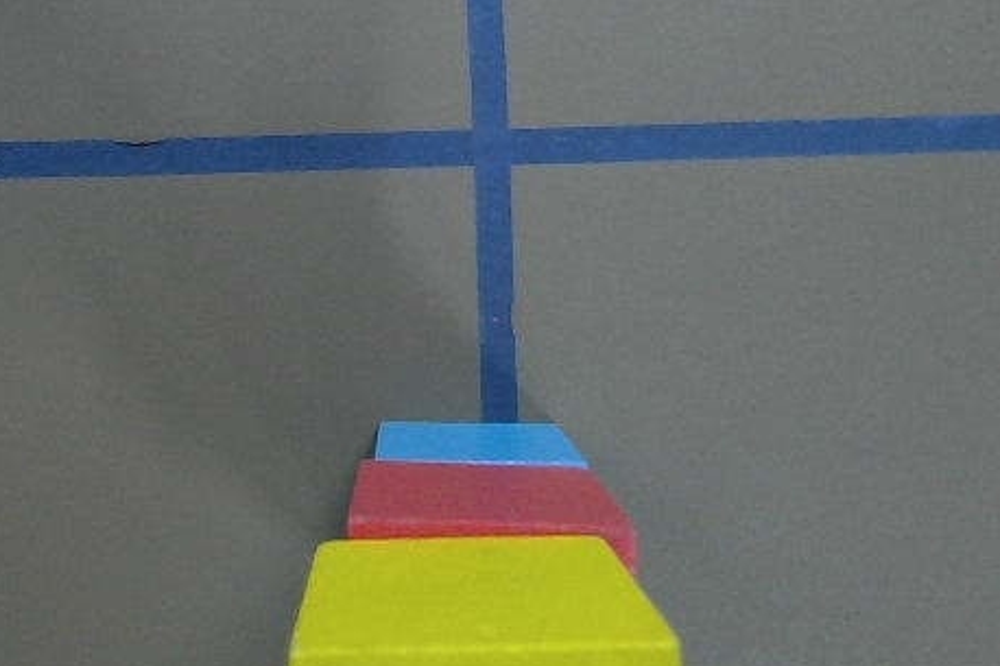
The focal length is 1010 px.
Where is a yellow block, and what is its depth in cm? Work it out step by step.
Location: (516, 625)
Endpoints: (298, 625), (667, 625)
Size in pixels = 667 - 298 = 369 px
Real size ~ 5.1 cm
Distance = focal length * real size / size in pixels = 1010 * 5.1 / 369 = 14.0 cm
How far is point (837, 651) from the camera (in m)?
0.271
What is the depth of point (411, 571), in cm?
16.1
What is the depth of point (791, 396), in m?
0.274
